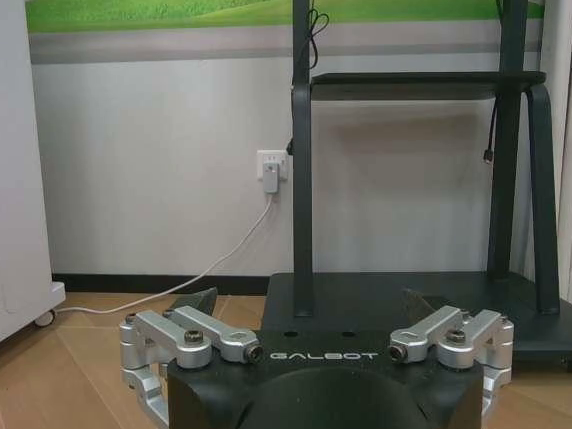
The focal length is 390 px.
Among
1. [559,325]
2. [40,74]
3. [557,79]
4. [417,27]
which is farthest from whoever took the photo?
[40,74]

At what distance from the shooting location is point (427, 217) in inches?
44.35

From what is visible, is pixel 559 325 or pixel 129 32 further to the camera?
pixel 129 32

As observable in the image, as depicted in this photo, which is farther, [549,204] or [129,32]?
[129,32]

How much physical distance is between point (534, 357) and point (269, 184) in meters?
0.725

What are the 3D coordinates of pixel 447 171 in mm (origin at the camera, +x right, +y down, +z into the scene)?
(458, -122, 1102)

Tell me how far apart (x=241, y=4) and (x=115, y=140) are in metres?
0.530

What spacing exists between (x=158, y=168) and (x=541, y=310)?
1034 mm

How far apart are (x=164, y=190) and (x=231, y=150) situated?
0.772 feet

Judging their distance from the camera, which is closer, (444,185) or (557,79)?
(557,79)

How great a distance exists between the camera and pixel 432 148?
1093 mm

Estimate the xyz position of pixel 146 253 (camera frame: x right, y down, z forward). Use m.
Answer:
(-0.427, 0.119, 1.204)

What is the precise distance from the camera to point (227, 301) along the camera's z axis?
1149 mm

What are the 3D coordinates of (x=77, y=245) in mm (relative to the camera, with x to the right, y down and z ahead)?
(-645, 96, 1215)

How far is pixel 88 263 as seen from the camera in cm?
122.3

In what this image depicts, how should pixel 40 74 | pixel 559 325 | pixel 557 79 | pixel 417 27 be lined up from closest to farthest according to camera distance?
pixel 559 325 < pixel 557 79 < pixel 417 27 < pixel 40 74

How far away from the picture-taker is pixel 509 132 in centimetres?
95.8

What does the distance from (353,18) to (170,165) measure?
0.660 metres

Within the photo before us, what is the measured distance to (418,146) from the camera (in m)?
1.094

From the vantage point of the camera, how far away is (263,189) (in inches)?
45.13

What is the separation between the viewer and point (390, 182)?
1.116 metres

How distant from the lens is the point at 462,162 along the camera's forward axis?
3.591 feet

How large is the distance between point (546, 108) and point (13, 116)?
1.141 m
